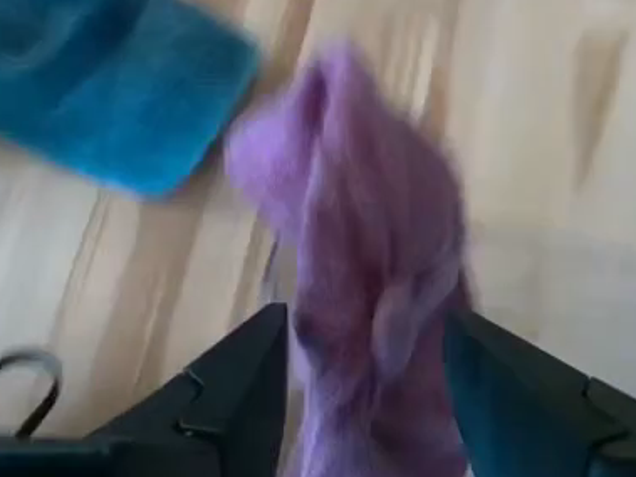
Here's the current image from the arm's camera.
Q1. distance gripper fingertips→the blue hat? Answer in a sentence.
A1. Measured at the fingertips, my distance to the blue hat is 10.5 inches.

